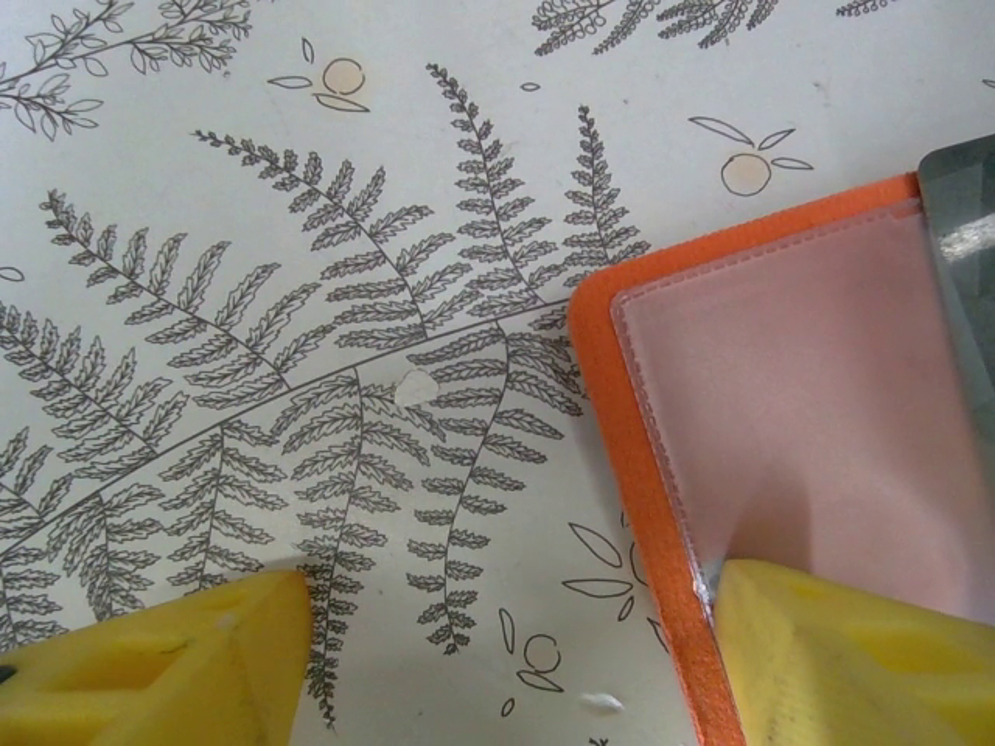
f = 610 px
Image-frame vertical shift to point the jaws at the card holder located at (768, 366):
up
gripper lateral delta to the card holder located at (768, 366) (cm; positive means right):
4.1
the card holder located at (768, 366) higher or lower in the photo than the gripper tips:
higher
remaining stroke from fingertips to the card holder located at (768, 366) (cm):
1.9
